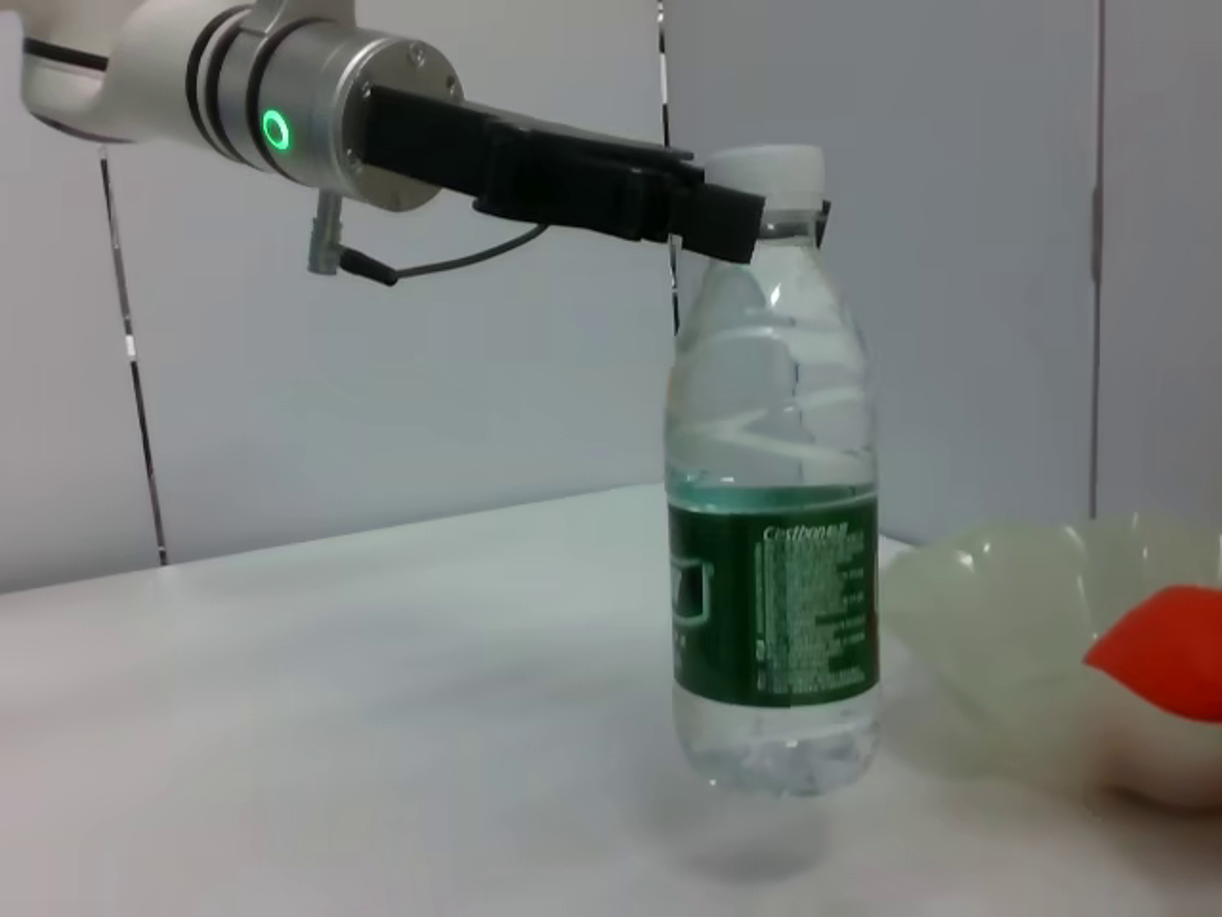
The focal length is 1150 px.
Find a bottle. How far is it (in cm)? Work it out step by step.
Location: (770, 411)
Edges: (763, 148), (779, 794)
Apparent size = √((779 - 763)² + (794 - 148)²) = 646 px
True size ≈ 18.3 cm
Distance from the camera = focal length × true size / apparent size = 1150 × 18.3 / 646 = 32.6 cm
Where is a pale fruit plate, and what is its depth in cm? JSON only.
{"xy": [1003, 606], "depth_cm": 51.1}
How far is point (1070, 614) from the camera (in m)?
0.513
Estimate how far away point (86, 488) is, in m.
0.768
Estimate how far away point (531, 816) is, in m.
0.412
